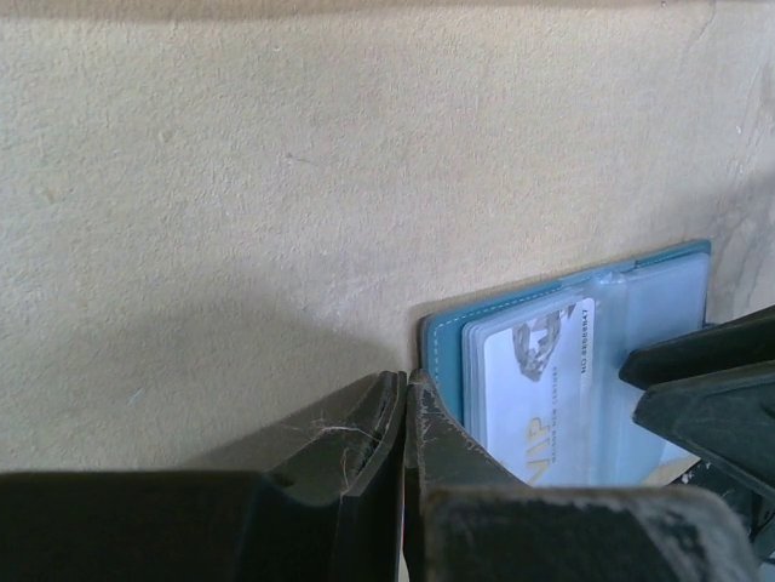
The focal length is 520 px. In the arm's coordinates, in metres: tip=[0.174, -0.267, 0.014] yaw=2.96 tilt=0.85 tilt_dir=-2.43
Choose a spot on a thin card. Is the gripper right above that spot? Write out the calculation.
Thin card: pixel (538, 354)
Going straight down, the gripper lands at: (395, 377)
Gap right in the image: about 0.049 m
Gap up in the image: about 0.000 m
Image right, in the arm's axes = (cos(yaw), sin(yaw)) = (cos(2.96), sin(2.96)) = (-0.984, 0.181)
Image up, in the arm's axes = (-sin(yaw), cos(yaw)) = (-0.181, -0.984)
Move = gap right * image right + gap up * image up = 0.049 * (-0.984, 0.181) + 0.000 * (-0.181, -0.984) = (-0.048, 0.009) m
New position = tip + move = (0.174, -0.267) + (-0.048, 0.009) = (0.126, -0.258) m
Length of the move = sqrt((-0.048)^2 + 0.009^2) = 0.049 m
Lined up (within 0.02 m)? 0.049 >= 0.02, so no
